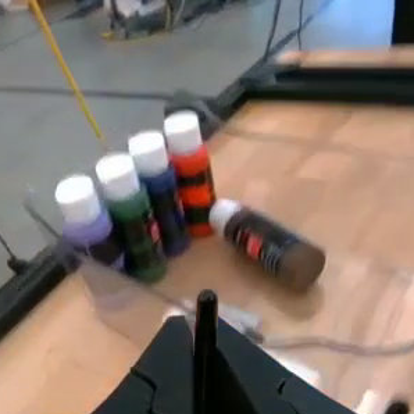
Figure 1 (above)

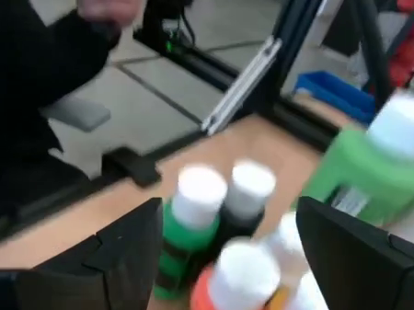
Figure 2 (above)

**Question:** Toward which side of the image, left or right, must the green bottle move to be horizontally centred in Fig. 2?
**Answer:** left

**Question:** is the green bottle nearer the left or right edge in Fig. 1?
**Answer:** left

